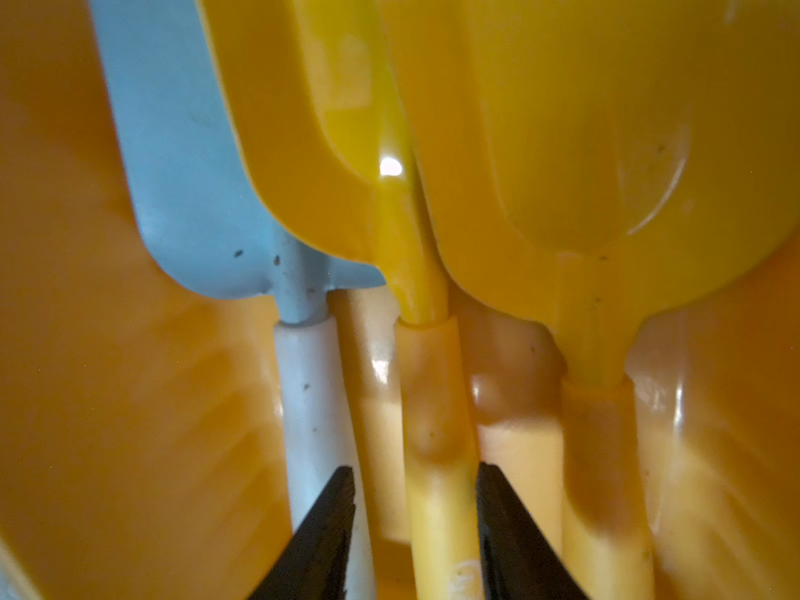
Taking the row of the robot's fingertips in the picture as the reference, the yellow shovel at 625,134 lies above it.
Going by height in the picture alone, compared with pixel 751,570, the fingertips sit higher.
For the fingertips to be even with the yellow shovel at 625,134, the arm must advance 1.5 centimeters.
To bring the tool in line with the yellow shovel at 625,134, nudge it right.
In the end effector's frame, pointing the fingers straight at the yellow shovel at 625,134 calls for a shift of 4.3 centimeters to the right and 8.4 centimeters up.
